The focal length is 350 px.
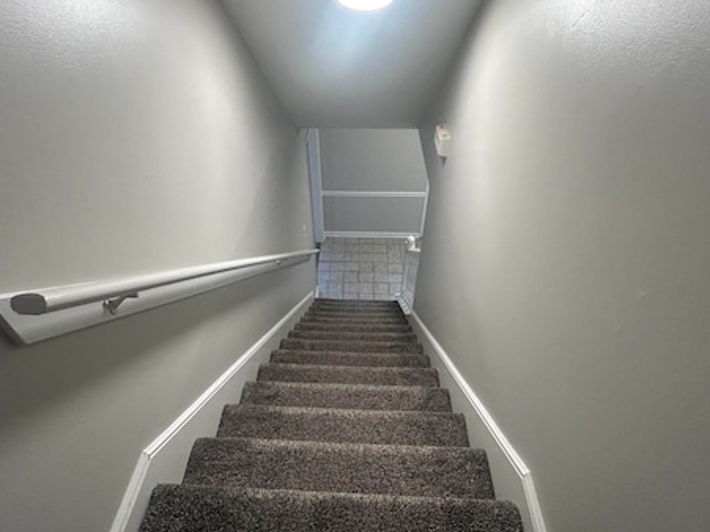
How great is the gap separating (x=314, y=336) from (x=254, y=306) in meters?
1.03

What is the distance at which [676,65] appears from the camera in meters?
0.53

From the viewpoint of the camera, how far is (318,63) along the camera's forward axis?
2.11 m

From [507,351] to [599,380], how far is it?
436 millimetres

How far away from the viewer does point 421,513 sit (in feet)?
3.16

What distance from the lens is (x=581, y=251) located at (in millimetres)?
758

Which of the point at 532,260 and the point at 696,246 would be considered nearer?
the point at 696,246

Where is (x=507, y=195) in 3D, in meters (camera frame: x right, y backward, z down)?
(0.51, -1.17, -0.24)

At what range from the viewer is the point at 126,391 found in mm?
907

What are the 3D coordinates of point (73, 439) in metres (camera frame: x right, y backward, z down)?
(-0.60, -0.73, 0.37)

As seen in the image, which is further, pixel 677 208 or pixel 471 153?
pixel 471 153

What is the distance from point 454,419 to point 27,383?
4.60ft

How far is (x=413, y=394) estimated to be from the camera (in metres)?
1.72

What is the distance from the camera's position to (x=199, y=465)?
121 centimetres

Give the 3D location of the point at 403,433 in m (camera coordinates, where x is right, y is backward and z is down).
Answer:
(0.19, -1.42, 0.67)

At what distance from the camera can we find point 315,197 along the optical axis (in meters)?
4.95

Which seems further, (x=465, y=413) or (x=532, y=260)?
(x=465, y=413)

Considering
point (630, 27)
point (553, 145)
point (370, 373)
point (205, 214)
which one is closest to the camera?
point (630, 27)

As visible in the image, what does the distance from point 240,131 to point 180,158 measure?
74 centimetres

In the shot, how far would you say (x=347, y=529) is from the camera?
93 centimetres

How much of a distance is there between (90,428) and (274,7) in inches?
70.2

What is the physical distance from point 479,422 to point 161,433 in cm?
109

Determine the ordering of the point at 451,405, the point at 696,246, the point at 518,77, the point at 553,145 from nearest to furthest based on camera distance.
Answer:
the point at 696,246 → the point at 553,145 → the point at 518,77 → the point at 451,405
